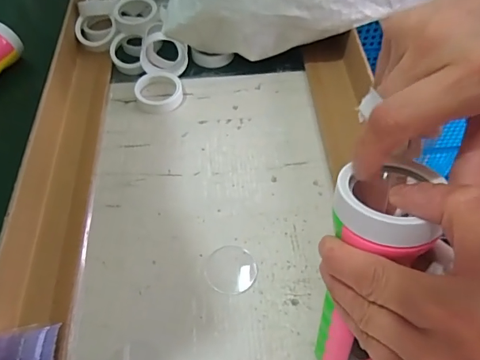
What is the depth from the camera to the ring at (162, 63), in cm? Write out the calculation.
Opposite edges: (140, 55), (188, 55)
True size parallel to the image plane ≈ 5.5 cm
Size in pixels = 188 − 140 = 48 px
Focal length ≈ 410 px
Distance from the camera = focal length × true size ÷ size in pixels = 410 × 5.5 ÷ 48 = 47.0 cm
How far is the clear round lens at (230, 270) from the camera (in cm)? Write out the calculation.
Opposite edges: (204, 270), (257, 270)
True size parallel to the image plane ≈ 4.5 cm
Size in pixels = 257 − 204 = 53 px
Distance from the camera = focal length × true size ÷ size in pixels = 410 × 4.5 ÷ 53 = 34.8 cm
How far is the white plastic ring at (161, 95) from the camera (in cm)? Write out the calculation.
Opposite edges: (134, 91), (183, 91)
True size parallel to the image plane ≈ 5.5 cm
Size in pixels = 183 − 134 = 49 px
Distance from the camera = focal length × true size ÷ size in pixels = 410 × 5.5 ÷ 49 = 46.0 cm
